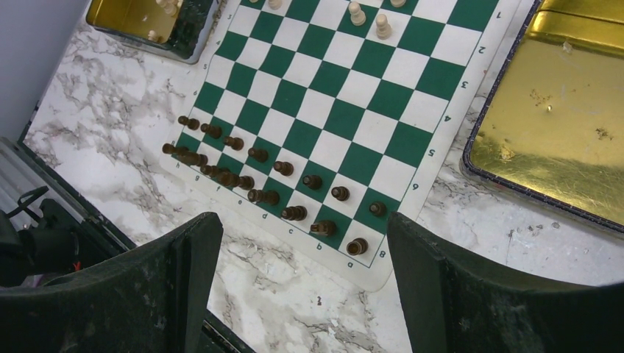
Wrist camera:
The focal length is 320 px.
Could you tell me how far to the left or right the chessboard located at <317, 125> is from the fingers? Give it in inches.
0.4 inches to the right
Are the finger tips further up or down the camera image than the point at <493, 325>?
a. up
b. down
a
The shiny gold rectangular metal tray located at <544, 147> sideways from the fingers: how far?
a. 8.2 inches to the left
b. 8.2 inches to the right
b
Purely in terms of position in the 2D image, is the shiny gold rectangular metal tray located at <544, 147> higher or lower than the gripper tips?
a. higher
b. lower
a
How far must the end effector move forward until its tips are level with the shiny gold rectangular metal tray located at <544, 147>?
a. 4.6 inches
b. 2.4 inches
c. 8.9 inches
a
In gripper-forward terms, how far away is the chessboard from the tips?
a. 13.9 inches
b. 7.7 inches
b
